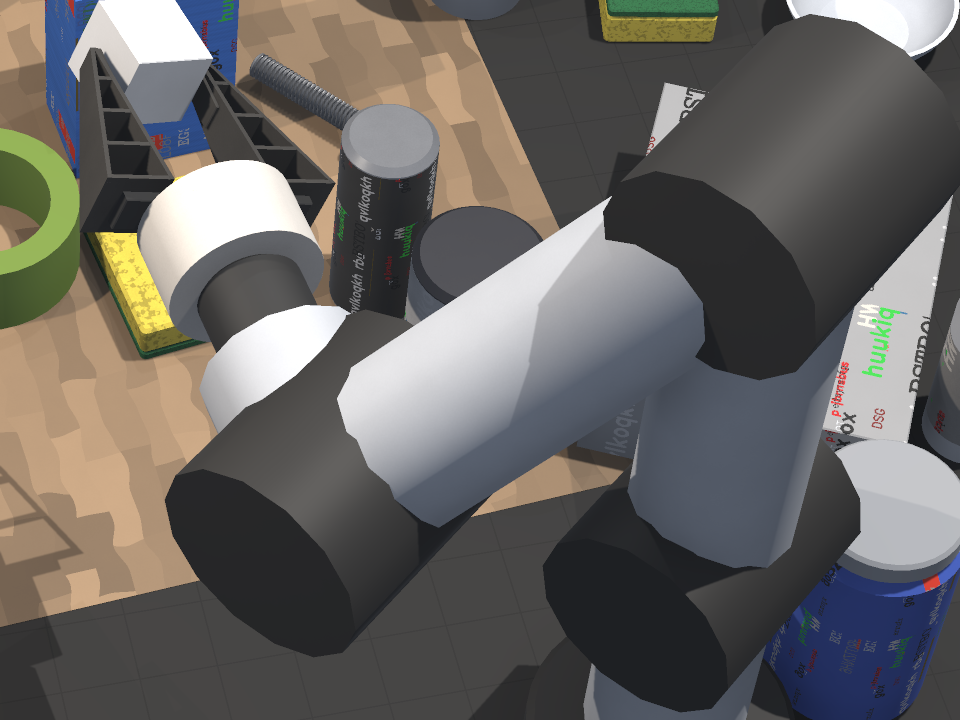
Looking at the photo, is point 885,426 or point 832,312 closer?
point 832,312

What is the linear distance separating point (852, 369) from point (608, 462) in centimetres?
14.3

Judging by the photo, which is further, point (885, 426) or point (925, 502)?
point (885, 426)

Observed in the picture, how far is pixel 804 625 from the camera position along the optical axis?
1807mm

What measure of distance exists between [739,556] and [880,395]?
311 millimetres

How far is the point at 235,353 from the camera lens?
158.5cm

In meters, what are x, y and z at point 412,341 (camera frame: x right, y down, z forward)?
(-0.029, -0.008, 1.536)

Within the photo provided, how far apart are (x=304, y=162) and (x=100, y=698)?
0.318m

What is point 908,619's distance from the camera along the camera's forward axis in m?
1.778

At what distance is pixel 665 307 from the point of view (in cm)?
147.7

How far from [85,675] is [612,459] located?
0.318m

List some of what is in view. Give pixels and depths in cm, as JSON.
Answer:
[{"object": "can", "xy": [381, 206], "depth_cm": 191.3}]

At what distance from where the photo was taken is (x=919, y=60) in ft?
7.087

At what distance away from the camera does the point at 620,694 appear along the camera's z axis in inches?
68.66

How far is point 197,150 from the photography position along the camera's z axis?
2.064 meters

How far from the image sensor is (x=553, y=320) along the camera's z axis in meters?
1.493

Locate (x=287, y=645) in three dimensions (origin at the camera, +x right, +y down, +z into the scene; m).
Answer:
(-0.086, 0.127, 1.584)

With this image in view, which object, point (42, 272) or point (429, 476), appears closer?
point (429, 476)
